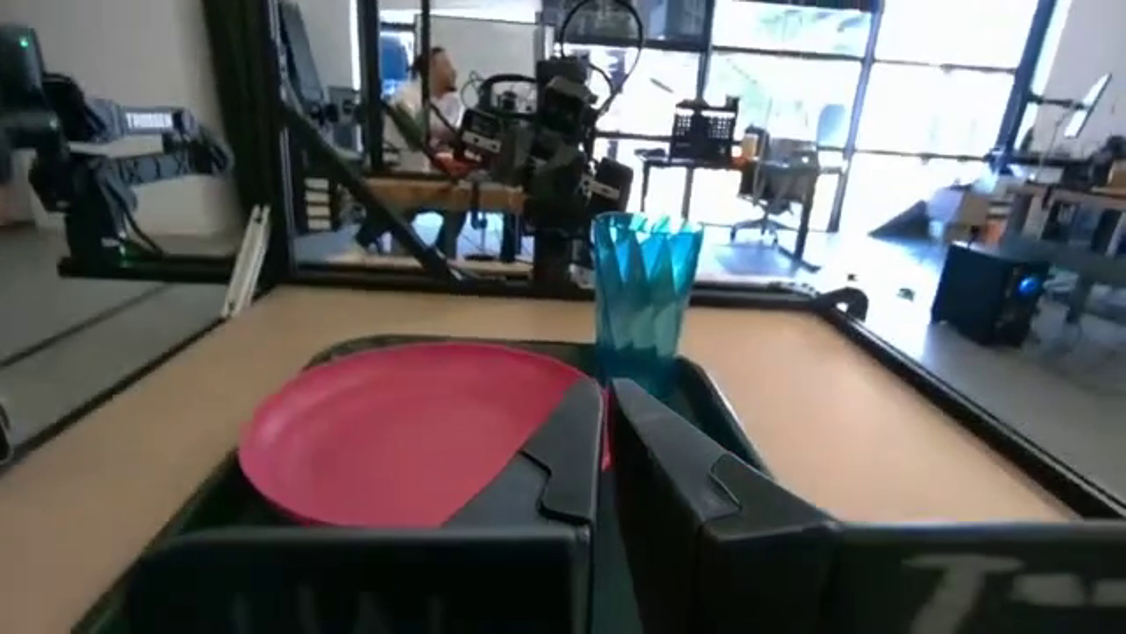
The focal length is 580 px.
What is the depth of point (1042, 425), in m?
2.39
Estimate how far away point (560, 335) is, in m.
0.65
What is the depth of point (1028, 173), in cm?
370.1
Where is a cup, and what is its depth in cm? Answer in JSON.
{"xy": [646, 247], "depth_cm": 43.8}
